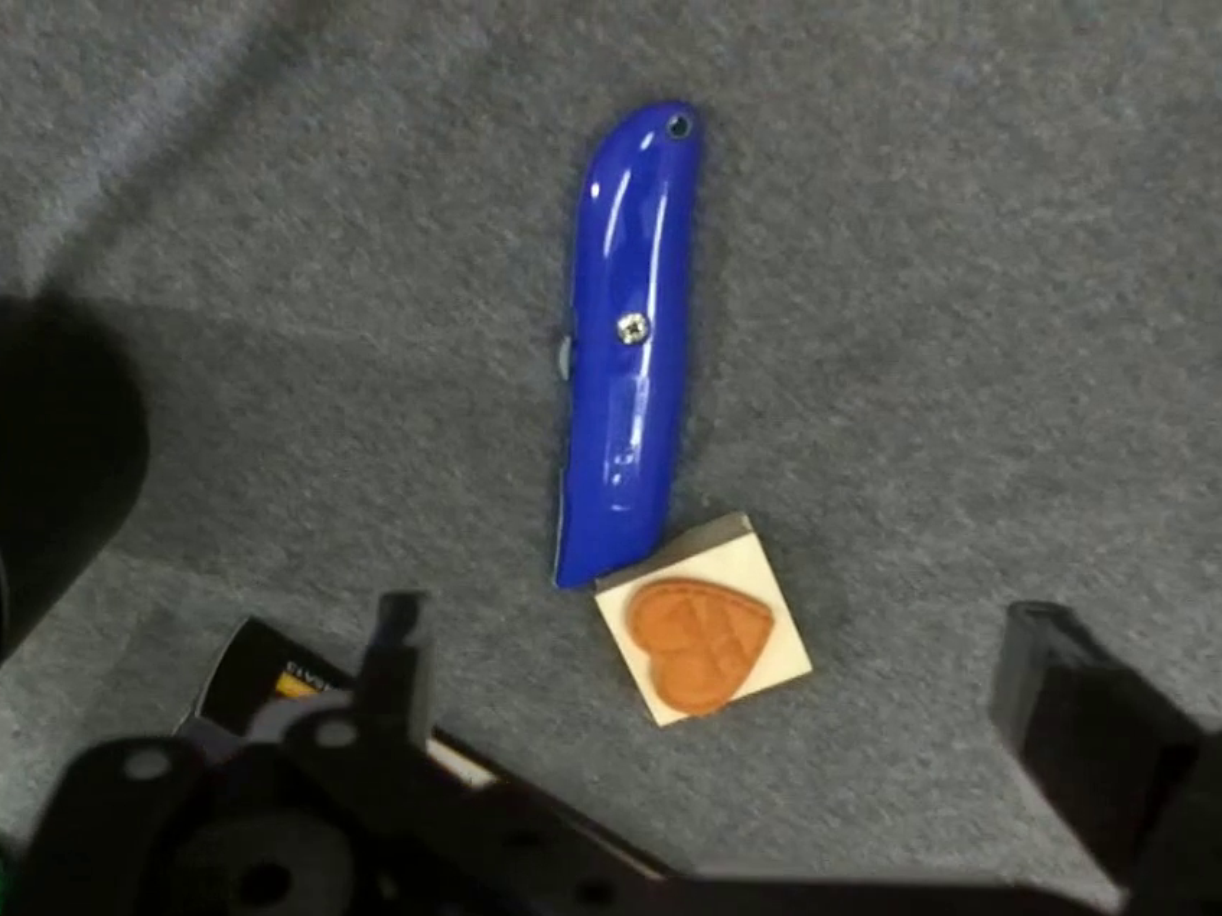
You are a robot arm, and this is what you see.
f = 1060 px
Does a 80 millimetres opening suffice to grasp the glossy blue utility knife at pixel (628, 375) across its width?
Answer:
Yep.
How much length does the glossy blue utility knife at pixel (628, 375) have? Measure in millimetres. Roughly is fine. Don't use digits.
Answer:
One hundred thirty-four millimetres.
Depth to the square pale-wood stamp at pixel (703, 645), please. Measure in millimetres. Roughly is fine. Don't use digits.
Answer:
Three hundred twenty-four millimetres.
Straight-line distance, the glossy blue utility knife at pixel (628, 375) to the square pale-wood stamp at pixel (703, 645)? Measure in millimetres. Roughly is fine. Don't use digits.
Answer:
Eighty-seven millimetres.
